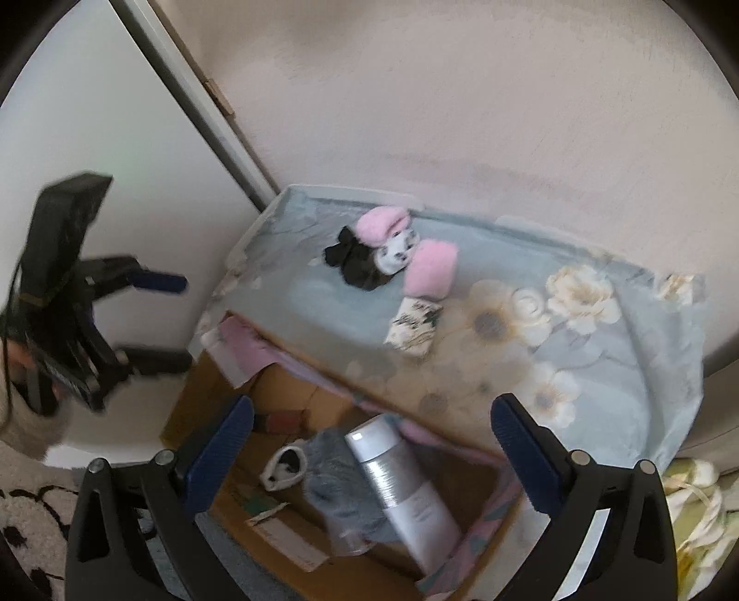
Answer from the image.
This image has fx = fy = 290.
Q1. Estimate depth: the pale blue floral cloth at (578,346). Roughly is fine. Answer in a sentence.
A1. In this image, the depth of the pale blue floral cloth at (578,346) is roughly 24 centimetres.

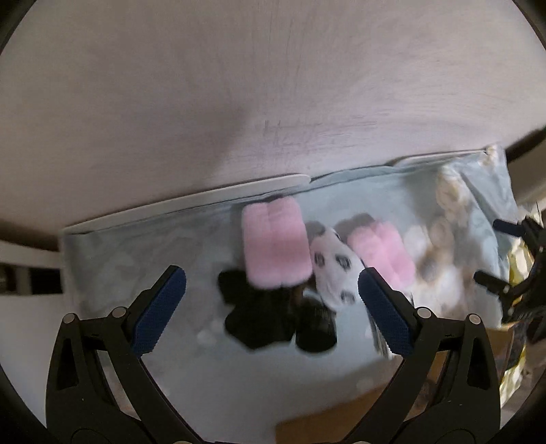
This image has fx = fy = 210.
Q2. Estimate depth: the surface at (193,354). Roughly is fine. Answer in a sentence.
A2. In this image, the depth of the surface at (193,354) is roughly 14 centimetres.

